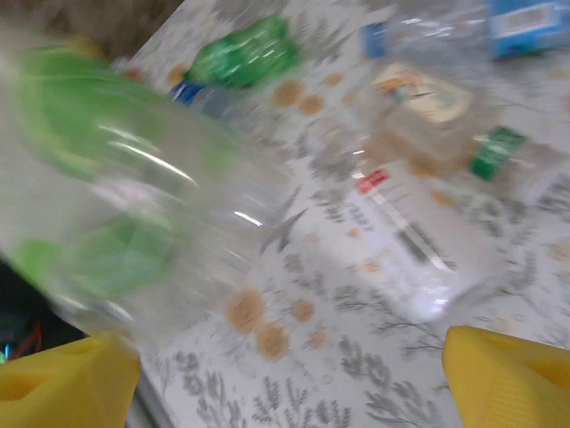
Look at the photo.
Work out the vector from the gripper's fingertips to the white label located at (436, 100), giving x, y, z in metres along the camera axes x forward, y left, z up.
(0.165, -0.110, 0.120)
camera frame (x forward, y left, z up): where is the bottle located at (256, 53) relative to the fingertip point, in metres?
(0.303, 0.037, 0.219)
